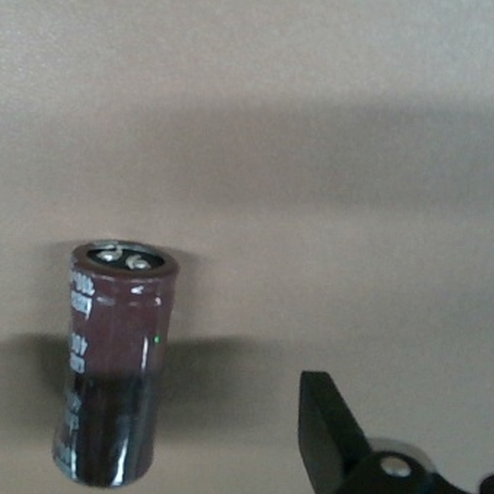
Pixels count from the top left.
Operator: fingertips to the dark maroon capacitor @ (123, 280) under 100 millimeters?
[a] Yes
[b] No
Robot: a
